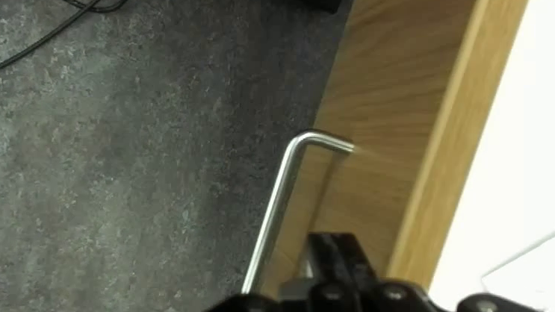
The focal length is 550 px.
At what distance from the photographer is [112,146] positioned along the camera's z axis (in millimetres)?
986

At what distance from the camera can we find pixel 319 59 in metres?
1.083

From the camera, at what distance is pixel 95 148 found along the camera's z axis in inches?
38.47

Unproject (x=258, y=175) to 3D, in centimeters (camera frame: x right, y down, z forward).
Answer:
(-3.7, 3.9, 105.3)

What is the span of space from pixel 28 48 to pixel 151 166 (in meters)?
0.294

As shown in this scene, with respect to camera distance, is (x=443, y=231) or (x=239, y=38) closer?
(x=443, y=231)

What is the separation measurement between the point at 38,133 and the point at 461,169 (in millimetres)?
897

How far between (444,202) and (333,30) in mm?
930

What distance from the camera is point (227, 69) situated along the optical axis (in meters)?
1.040

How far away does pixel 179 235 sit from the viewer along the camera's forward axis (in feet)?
3.355

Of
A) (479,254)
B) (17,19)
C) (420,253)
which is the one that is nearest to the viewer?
(420,253)

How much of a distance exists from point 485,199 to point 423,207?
151 mm

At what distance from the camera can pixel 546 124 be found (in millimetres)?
334

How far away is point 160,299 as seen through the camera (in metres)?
1.017

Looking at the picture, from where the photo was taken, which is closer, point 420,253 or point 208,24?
point 420,253

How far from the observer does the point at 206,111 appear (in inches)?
40.55

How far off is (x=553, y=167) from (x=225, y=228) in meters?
0.762

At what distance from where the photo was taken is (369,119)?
0.800 ft

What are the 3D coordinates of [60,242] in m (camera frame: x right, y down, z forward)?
(-0.399, 0.158, 0.968)

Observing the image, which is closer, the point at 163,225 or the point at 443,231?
the point at 443,231

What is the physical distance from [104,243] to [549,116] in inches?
32.77

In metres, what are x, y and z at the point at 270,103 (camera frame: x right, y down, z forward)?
(-0.016, -0.100, 1.059)

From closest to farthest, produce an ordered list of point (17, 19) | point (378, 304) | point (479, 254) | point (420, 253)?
point (378, 304) → point (420, 253) → point (479, 254) → point (17, 19)
